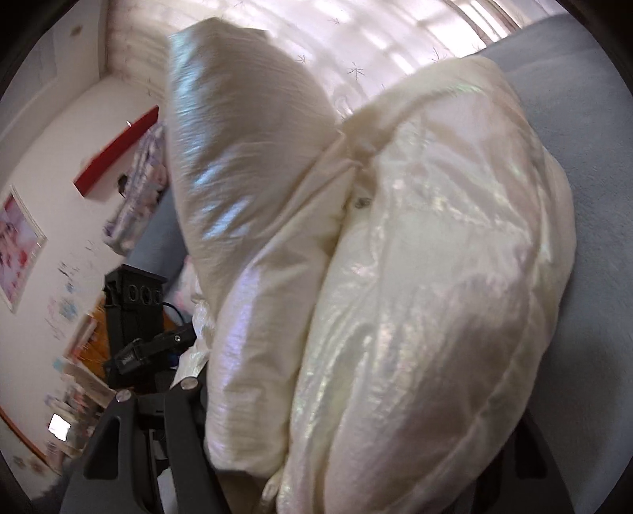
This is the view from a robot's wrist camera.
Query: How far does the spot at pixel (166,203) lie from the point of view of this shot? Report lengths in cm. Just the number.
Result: 71.7
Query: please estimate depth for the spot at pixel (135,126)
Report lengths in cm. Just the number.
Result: 102.8
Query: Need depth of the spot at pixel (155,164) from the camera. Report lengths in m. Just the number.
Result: 0.684
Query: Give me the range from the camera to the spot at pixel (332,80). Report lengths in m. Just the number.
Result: 0.767
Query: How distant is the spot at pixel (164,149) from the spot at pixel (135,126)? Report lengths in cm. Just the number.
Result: 84.1
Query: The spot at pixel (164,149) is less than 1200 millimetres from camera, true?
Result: yes
